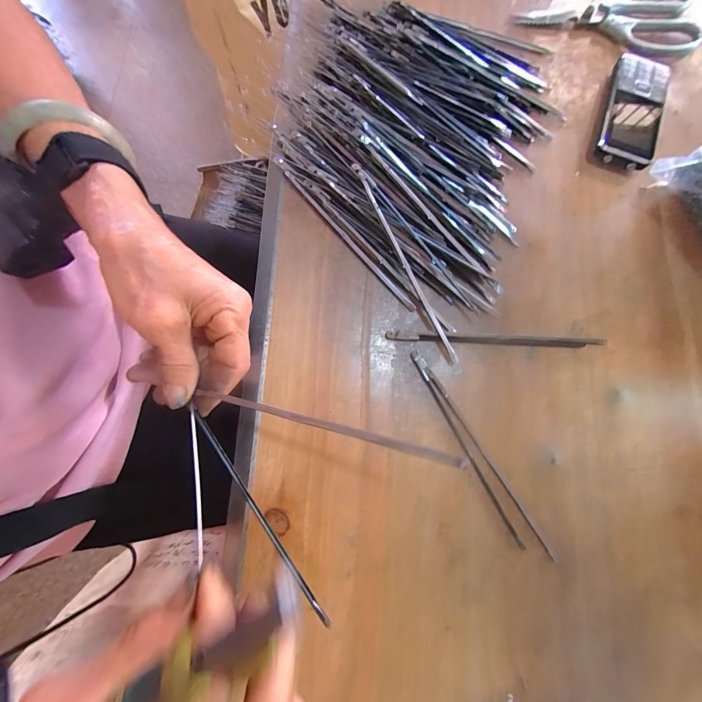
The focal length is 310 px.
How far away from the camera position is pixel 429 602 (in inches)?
8.81

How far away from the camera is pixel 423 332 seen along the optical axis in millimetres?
262

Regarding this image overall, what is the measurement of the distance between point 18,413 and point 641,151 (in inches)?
22.16

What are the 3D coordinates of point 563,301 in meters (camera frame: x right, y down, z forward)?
(0.191, -0.044, 0.276)

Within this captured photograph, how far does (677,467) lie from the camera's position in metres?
0.249

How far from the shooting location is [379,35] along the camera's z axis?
305 mm

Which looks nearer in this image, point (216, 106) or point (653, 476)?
point (653, 476)

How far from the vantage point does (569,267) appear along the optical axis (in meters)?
0.282

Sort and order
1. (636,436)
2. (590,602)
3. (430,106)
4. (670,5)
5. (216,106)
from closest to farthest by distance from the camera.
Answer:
(590,602), (636,436), (430,106), (670,5), (216,106)

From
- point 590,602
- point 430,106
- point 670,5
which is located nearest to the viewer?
point 590,602

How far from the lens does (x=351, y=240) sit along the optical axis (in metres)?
0.278

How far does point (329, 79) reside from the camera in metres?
0.298

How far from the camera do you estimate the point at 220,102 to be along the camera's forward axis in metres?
1.008

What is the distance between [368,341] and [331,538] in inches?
6.14

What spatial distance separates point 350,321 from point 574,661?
298 millimetres

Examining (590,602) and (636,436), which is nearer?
(590,602)

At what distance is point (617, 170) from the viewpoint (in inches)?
11.83

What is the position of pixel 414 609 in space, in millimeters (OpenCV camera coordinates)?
(46, 187, 223)

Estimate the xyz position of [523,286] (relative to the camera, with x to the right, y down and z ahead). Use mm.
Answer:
(156, -59, 277)

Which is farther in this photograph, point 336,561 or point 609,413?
point 609,413

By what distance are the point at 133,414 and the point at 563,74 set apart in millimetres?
553

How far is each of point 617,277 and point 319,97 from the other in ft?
1.073

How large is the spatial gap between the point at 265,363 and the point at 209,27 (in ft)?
2.634
